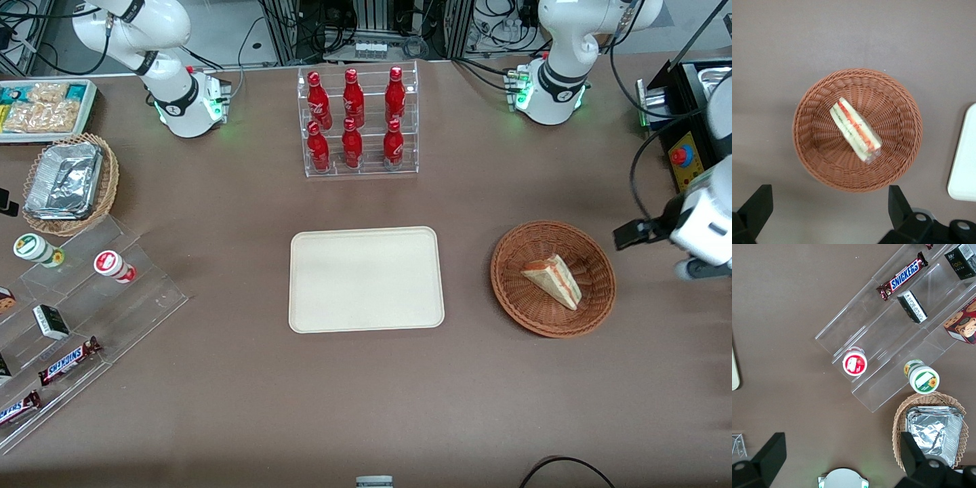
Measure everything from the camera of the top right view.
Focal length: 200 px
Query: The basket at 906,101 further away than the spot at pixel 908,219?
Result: yes
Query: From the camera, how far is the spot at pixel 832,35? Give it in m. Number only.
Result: 0.445
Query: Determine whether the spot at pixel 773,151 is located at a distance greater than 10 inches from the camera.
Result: yes
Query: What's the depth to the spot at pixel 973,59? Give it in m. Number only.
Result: 0.462
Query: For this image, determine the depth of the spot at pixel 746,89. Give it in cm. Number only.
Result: 46.9
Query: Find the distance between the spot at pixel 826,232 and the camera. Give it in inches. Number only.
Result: 22.4
